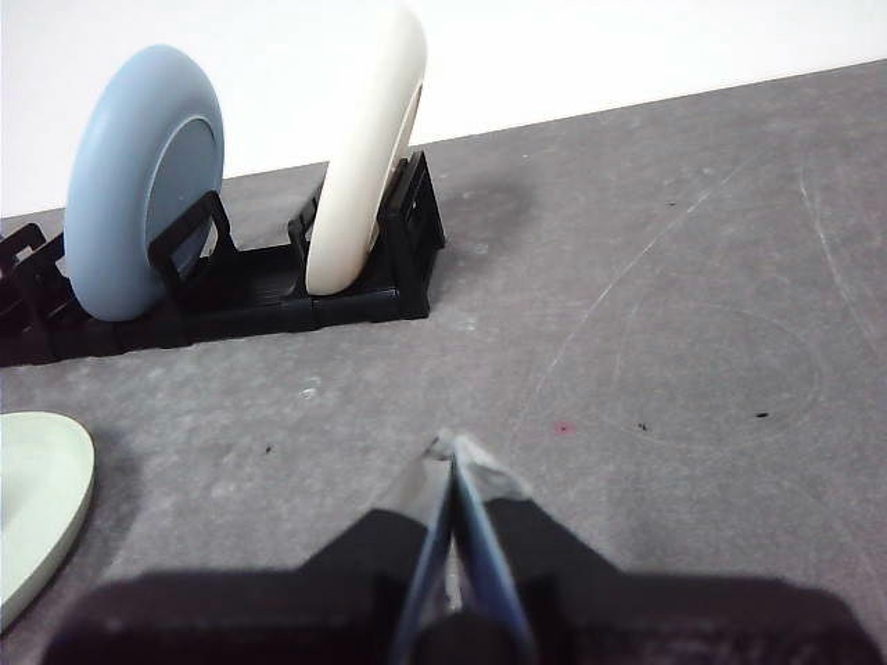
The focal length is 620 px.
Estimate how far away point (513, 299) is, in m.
0.420
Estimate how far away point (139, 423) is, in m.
0.387
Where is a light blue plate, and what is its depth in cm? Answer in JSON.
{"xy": [153, 146], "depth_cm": 39.1}
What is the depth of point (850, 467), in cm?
25.5
